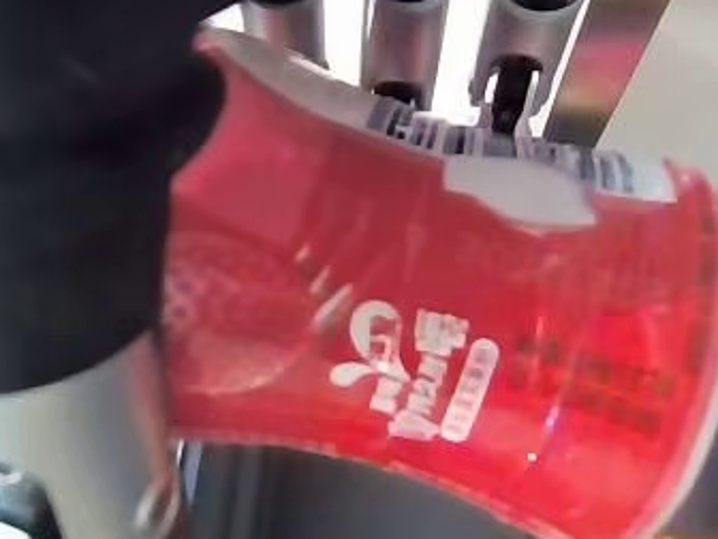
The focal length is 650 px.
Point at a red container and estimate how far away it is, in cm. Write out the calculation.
Pixel: (372, 309)
Opposite edges: (393, 470), (481, 166)
Apparent size = sqrt((481 - 393)^2 + (470 - 166)^2) = 316 px
Real size ≈ 4.7 cm
Distance = focal length * real size / apparent size = 650 * 4.7 / 316 = 9.7 cm
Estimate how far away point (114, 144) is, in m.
0.056
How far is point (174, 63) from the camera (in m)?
0.058
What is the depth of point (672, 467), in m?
0.090
